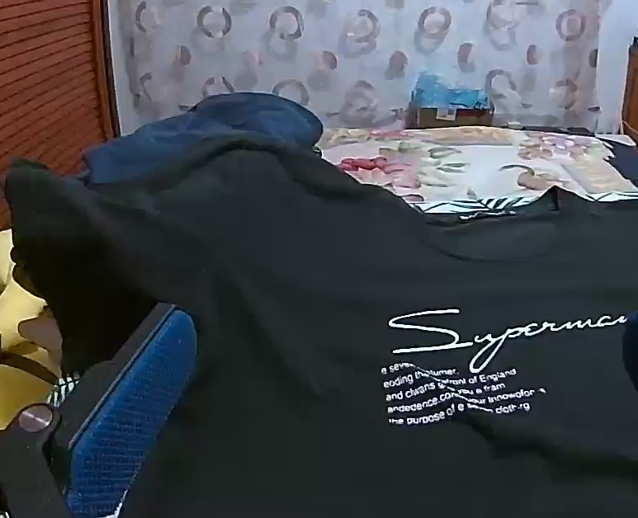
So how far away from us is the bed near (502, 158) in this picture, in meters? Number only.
1.305
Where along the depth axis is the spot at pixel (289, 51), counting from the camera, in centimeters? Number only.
200.7
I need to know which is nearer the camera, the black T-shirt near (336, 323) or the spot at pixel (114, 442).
spot at pixel (114, 442)
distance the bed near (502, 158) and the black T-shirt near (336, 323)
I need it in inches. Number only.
44.2
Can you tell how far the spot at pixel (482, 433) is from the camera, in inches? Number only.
10.2
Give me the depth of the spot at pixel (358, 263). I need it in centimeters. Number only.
40.3
